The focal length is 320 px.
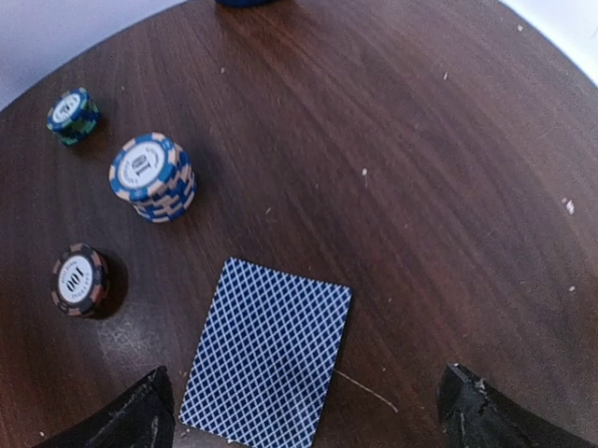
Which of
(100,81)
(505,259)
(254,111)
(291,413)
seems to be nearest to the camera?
(291,413)

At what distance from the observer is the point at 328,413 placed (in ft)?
0.407

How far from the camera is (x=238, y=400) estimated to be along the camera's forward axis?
0.416ft

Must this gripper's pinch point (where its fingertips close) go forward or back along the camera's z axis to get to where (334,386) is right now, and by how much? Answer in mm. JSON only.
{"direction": "forward", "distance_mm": 37}

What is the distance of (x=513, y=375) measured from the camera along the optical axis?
0.403ft

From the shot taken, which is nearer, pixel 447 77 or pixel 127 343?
pixel 127 343

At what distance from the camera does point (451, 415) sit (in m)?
0.083

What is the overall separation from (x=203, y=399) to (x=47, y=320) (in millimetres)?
113

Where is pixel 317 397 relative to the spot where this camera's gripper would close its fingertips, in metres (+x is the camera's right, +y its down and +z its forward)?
(0.004, 0.022, 0.032)

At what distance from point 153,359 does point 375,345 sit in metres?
0.108

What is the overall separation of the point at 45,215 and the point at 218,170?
0.441ft

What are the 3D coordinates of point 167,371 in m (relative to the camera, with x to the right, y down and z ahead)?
(-0.066, 0.073, 0.133)

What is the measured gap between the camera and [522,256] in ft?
0.482

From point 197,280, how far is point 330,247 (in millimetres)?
68

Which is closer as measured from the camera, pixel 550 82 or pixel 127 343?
pixel 127 343

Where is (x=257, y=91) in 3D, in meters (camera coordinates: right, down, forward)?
(-0.031, -0.087, 0.199)

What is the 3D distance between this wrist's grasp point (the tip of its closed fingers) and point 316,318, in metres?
0.049

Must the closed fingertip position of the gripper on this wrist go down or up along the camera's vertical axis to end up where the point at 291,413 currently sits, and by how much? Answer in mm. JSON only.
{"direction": "down", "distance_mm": 31}

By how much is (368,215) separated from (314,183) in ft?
0.110

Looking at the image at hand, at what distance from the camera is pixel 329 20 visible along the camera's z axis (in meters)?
0.231

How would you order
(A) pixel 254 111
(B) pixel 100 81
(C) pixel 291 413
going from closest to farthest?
(C) pixel 291 413 → (A) pixel 254 111 → (B) pixel 100 81

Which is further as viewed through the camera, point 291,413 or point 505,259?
point 505,259

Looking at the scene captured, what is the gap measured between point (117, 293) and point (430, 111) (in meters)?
0.217

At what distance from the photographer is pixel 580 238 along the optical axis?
5.82 inches

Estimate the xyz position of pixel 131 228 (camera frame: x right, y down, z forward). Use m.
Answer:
(-0.099, 0.004, 0.163)

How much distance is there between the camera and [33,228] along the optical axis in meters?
0.168

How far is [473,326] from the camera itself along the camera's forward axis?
0.135 m
